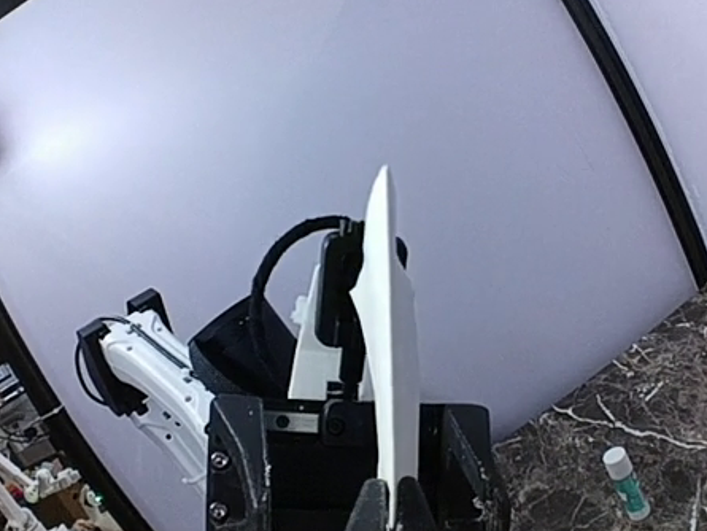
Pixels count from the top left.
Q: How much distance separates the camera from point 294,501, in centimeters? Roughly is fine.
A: Approximately 23 cm.
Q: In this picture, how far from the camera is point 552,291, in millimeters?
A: 792 mm or so.
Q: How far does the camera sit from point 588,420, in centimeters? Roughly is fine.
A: Roughly 67 cm.
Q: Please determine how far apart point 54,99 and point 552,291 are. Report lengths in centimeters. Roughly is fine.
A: Around 79 cm, point to point.
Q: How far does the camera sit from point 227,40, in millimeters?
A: 705 mm or so.
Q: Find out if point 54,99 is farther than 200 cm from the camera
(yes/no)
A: No
